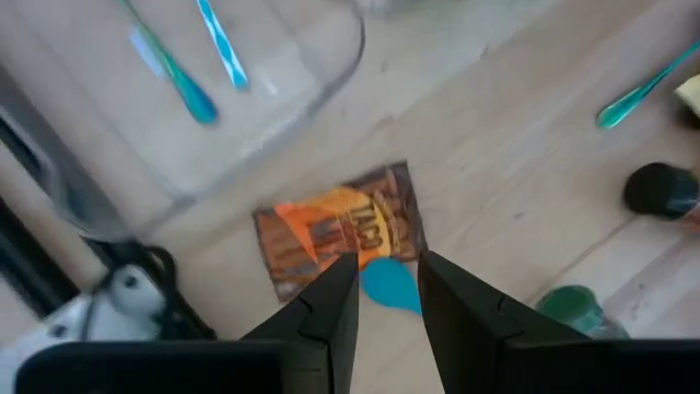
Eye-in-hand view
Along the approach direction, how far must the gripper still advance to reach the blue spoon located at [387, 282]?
Approximately 14 cm
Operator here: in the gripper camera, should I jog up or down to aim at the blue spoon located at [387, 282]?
Down
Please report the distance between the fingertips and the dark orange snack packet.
Approximately 15 cm
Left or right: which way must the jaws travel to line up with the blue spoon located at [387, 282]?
Right
